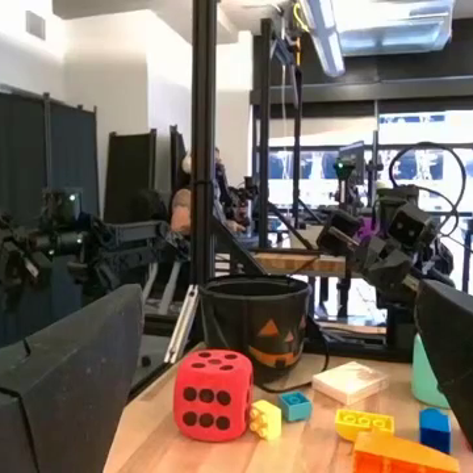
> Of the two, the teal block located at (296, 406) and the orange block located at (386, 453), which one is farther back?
the teal block
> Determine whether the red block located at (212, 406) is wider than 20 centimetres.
no
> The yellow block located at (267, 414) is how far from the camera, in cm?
48.9 centimetres
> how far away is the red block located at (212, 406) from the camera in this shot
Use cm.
47.2 centimetres
